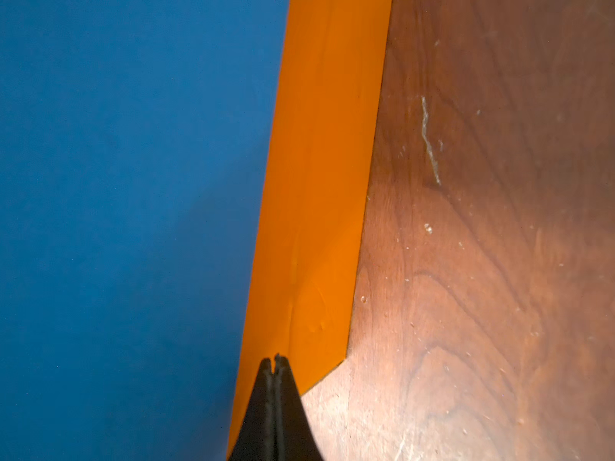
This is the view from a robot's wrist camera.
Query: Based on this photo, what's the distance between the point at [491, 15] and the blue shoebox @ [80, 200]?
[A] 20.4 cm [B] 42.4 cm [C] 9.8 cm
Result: A
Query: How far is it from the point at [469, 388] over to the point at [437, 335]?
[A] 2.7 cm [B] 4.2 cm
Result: A
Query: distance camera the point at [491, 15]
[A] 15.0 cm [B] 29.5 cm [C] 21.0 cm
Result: A
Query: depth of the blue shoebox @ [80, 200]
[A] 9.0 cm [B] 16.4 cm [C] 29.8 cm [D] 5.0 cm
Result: D
